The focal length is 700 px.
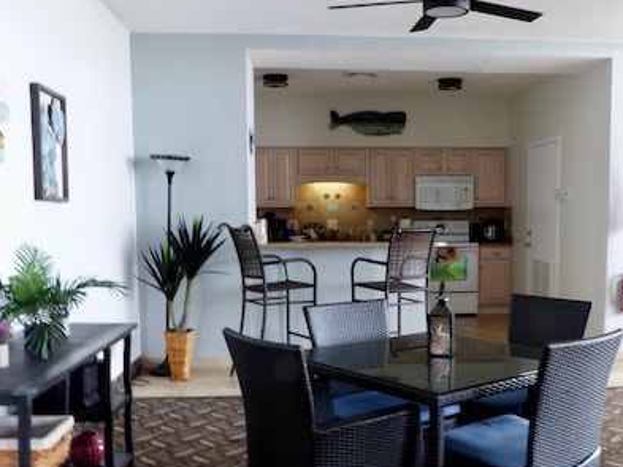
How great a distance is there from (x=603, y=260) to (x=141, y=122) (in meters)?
3.86

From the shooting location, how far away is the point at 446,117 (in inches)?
348

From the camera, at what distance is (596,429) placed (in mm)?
2327

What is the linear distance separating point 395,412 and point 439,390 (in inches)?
6.6

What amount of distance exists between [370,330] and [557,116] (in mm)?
4595

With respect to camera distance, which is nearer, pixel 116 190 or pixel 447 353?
pixel 447 353

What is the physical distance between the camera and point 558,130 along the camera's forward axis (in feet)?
22.5

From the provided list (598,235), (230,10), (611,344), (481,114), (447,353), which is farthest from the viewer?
(481,114)

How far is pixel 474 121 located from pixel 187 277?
4.94m

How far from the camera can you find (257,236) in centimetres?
566

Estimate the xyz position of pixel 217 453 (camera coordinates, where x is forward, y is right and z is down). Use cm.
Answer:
(363, -49, 115)

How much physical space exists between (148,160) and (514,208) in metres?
4.79

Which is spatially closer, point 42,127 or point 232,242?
point 42,127

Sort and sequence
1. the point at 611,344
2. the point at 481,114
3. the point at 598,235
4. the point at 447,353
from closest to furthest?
the point at 611,344
the point at 447,353
the point at 598,235
the point at 481,114

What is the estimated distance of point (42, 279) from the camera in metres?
2.74

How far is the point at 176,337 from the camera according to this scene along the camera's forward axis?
5.22m

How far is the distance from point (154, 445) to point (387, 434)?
76.9 inches

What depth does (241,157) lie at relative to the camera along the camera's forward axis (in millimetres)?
5535

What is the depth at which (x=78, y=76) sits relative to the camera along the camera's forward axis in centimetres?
436

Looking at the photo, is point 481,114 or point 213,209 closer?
point 213,209

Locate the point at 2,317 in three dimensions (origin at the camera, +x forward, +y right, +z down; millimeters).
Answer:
(2676, -1130, 314)

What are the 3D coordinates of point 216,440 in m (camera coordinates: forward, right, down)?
(3.83, -0.52, 1.14)

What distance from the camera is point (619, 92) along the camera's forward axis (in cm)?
557
